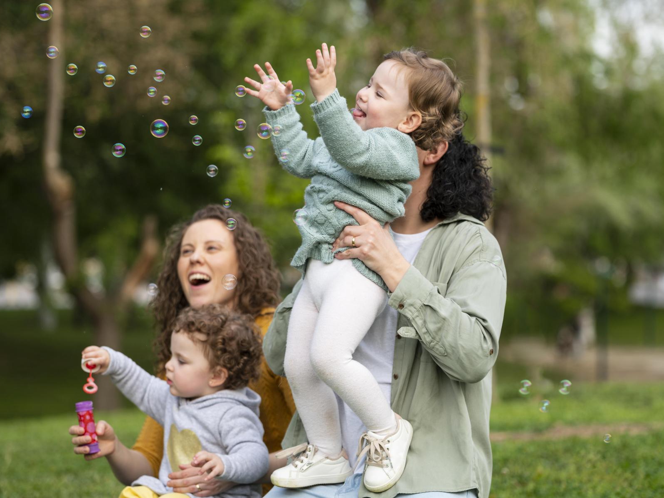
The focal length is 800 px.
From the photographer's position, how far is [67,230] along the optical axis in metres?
12.6

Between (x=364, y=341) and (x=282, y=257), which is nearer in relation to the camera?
(x=364, y=341)

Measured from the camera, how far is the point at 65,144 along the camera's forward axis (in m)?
14.7

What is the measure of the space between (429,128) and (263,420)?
138 cm

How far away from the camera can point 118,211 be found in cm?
1543

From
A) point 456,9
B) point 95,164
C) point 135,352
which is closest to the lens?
point 456,9

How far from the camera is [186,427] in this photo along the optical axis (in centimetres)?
276

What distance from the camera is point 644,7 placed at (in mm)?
10420

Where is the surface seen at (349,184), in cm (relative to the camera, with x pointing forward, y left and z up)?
(244, -5, 20)

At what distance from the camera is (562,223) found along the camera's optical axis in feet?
64.0

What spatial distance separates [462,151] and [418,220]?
0.85 ft

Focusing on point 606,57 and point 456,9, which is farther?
point 606,57

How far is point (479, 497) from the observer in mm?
2281

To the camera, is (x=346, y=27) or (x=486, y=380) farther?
(x=346, y=27)

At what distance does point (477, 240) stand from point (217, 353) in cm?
100

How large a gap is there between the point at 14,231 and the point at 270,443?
50.0ft

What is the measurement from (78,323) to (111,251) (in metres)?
13.4

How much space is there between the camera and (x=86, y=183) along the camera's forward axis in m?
14.8

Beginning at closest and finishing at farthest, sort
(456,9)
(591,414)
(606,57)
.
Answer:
(591,414) < (456,9) < (606,57)

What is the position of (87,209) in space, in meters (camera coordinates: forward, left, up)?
(16.05, 4.87, 0.79)

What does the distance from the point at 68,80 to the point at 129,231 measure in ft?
22.0

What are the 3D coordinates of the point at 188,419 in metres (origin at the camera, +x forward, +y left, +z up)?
(2.78, 0.50, -0.59)

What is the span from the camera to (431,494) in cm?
220
